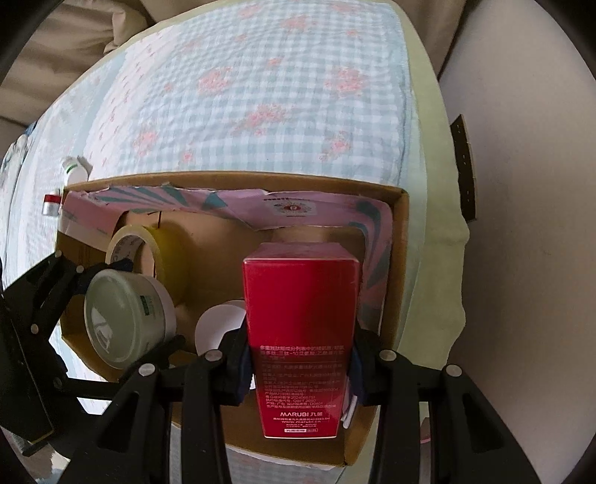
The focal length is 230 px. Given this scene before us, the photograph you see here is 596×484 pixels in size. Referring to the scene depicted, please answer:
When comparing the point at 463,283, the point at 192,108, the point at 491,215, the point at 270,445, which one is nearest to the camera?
the point at 270,445

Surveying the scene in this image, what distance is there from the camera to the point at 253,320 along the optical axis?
8.8 cm

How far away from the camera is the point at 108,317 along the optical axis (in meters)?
0.12

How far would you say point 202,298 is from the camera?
216mm

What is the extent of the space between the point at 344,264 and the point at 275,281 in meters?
0.03

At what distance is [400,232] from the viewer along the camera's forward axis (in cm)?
9.9

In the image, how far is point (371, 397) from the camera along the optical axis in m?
0.07

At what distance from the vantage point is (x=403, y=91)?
19.3 cm

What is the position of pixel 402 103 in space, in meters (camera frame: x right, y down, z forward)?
(0.112, -0.163, 0.193)

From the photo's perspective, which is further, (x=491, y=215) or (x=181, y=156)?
(x=491, y=215)

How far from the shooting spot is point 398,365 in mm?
73

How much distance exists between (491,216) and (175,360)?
506 mm

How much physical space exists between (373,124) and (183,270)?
244 millimetres

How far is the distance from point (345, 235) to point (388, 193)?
0.09 metres

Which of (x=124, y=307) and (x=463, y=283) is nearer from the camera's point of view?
(x=124, y=307)

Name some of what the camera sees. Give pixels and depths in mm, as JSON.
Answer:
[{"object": "red carton", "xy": [300, 335], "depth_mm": 88}, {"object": "cardboard box", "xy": [404, 238], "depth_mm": 98}]

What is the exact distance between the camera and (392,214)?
0.10 m

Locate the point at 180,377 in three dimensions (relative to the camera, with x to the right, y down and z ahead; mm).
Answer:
(-45, 47, 69)
